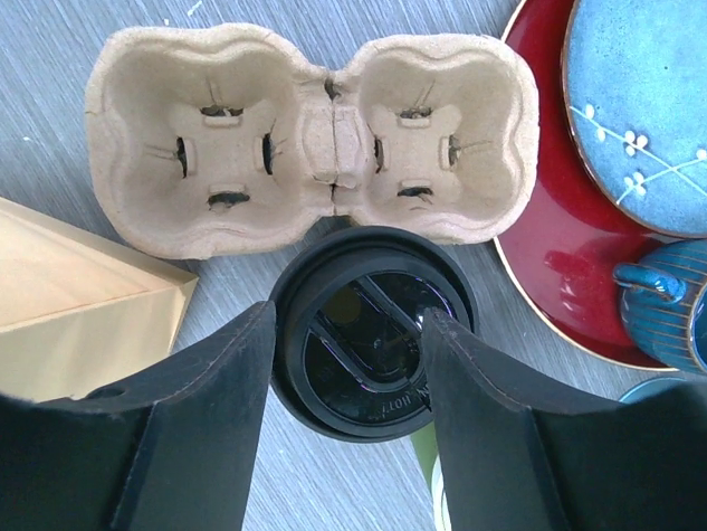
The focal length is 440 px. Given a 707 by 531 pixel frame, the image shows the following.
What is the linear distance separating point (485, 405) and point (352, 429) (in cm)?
10.4

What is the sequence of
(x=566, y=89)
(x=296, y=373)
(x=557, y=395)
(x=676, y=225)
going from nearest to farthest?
(x=557, y=395) < (x=296, y=373) < (x=566, y=89) < (x=676, y=225)

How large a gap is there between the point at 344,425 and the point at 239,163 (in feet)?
0.486

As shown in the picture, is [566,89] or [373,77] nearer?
[373,77]

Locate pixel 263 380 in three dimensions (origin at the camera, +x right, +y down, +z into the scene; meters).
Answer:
(-0.028, 0.035, 0.134)

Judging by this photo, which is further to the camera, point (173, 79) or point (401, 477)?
point (401, 477)

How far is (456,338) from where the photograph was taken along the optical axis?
0.111 metres

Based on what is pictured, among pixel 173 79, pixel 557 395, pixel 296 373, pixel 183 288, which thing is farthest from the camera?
pixel 183 288

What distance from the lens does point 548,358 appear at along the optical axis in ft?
1.030

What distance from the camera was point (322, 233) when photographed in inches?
10.79

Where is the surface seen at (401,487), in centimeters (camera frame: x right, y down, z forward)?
(3.4, 15.8, 30.9)

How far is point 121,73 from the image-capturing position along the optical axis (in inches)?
7.46

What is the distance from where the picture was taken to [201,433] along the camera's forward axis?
81mm

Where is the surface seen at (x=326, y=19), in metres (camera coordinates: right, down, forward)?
(-0.016, -0.147, 0.259)

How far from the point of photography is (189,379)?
83mm

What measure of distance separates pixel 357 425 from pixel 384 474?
0.157 m

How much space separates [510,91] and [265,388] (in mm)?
187

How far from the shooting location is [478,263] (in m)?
0.296

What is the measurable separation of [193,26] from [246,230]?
134 millimetres

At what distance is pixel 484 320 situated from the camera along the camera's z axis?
30.2 cm

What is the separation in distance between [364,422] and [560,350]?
7.94 inches

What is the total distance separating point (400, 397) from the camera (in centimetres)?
17.7

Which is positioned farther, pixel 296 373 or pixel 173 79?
pixel 173 79
